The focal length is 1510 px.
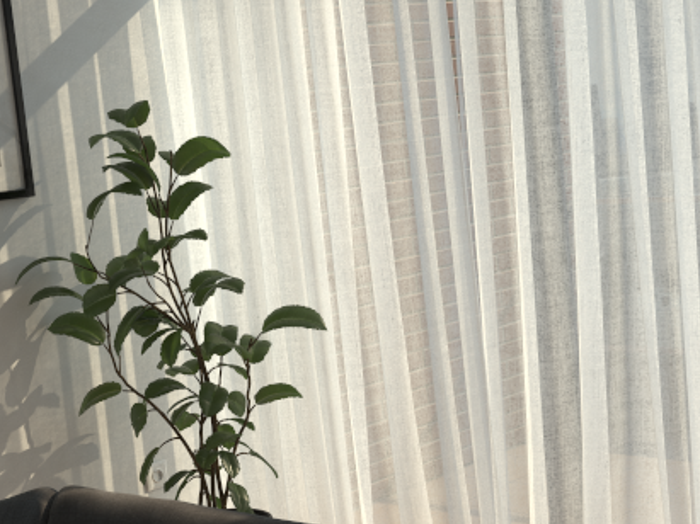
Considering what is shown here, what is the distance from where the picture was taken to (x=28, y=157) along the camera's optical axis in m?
4.28

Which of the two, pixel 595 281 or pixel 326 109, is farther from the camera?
pixel 326 109

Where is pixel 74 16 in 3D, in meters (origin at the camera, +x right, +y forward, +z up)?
(-0.79, 4.42, 0.71)

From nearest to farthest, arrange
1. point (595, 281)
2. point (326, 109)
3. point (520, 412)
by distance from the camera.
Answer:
1. point (595, 281)
2. point (520, 412)
3. point (326, 109)

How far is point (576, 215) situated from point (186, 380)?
1597 millimetres

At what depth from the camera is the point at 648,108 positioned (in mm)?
3428

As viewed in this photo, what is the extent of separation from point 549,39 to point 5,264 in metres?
1.64

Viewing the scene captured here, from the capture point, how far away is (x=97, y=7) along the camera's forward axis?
14.7ft

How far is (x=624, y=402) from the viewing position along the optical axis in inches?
145

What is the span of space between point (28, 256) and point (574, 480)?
5.46ft

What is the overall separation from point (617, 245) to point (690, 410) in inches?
17.3

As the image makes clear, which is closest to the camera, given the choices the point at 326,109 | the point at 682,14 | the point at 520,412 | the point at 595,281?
the point at 682,14

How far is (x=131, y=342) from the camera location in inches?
180

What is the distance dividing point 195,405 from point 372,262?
3.13 feet

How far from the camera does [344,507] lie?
431 centimetres

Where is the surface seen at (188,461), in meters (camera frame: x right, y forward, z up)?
(-0.50, 4.72, -0.62)

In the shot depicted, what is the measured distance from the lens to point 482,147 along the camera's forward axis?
3.80 m

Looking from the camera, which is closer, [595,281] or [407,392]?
[595,281]

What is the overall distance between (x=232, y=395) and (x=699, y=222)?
153 centimetres

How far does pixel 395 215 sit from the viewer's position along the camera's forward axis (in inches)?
161

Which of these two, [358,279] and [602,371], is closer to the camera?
[602,371]

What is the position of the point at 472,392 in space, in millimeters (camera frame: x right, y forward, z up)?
(317, 3881, -337)

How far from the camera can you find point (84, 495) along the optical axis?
2.64m
